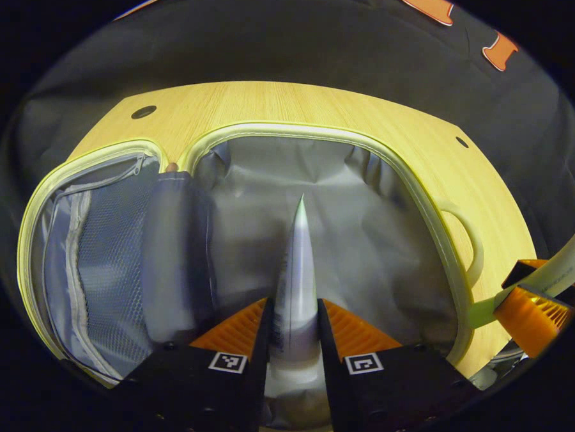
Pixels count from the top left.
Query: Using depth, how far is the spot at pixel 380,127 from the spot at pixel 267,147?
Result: 11.7 in.
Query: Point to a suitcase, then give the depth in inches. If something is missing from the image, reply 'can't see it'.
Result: 411,192, 7.1 in
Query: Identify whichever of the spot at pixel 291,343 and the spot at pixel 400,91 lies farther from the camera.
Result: The spot at pixel 400,91.
